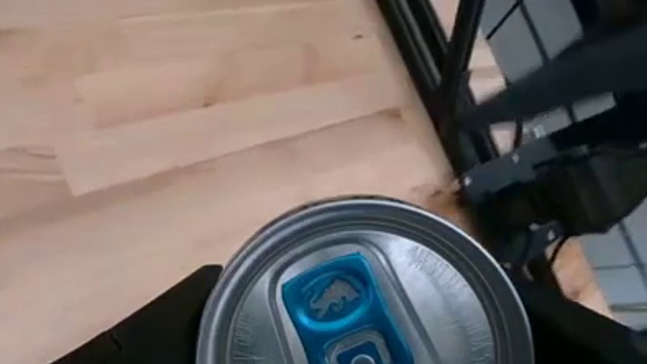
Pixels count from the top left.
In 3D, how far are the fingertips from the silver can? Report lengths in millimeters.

30mm

